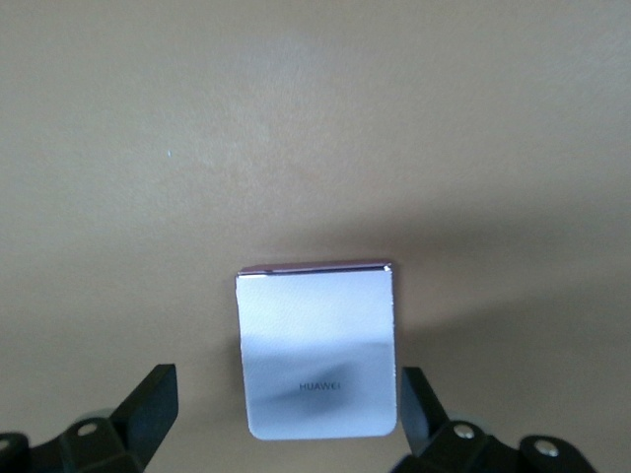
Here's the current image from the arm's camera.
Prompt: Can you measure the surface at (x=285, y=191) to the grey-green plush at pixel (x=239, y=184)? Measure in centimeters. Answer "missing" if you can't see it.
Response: missing

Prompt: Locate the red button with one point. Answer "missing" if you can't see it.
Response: missing

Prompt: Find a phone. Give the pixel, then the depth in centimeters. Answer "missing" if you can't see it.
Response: (x=317, y=353), 18.0 cm

